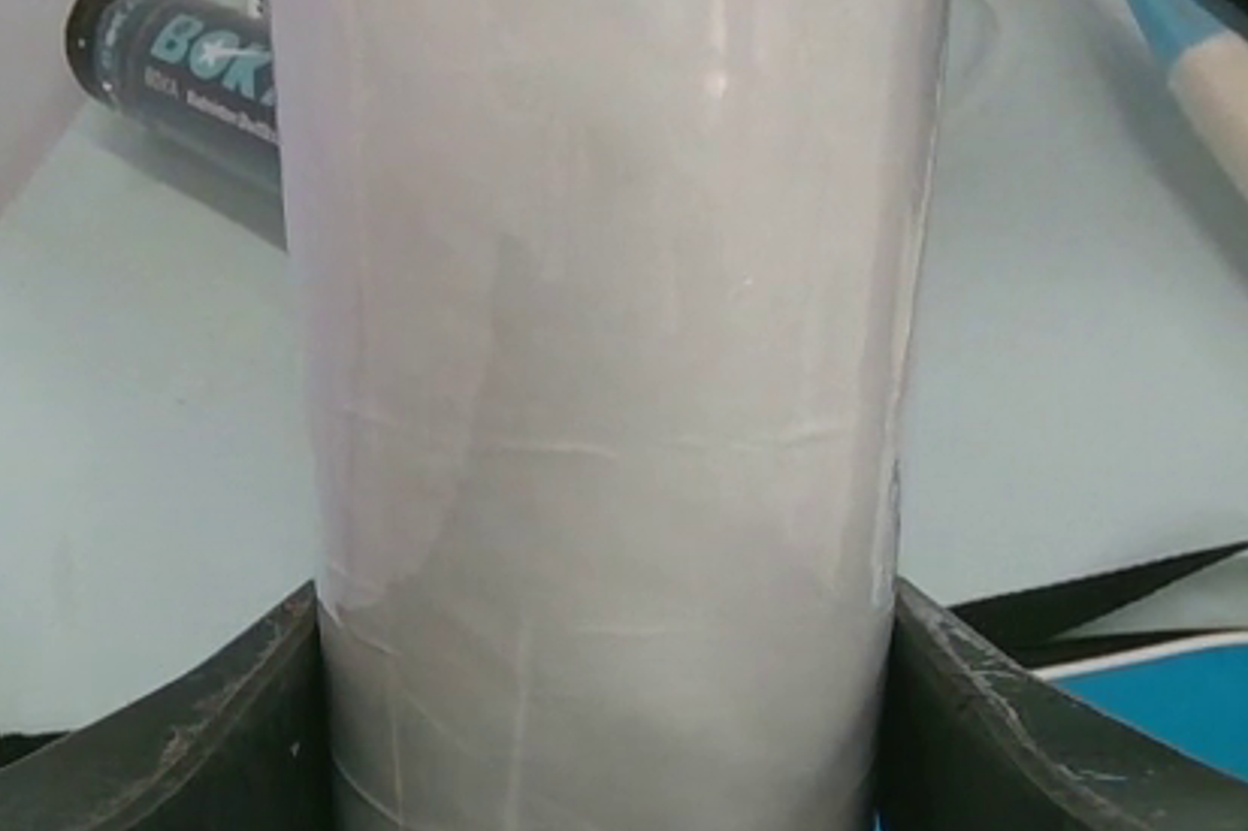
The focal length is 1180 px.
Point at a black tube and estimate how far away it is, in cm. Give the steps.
Position in the image: (182, 61)
Edges: (158, 131), (220, 6)
Span in pixels = √((220 - 158)² + (131 - 6)²) = 140 px
Actual span ≈ 6.1 cm
Depth = focal length · actual span / span in pixels = 1180 · 6.1 / 140 = 51.4 cm
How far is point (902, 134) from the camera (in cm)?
9.9
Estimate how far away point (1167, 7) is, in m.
0.36
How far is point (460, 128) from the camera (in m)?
0.09
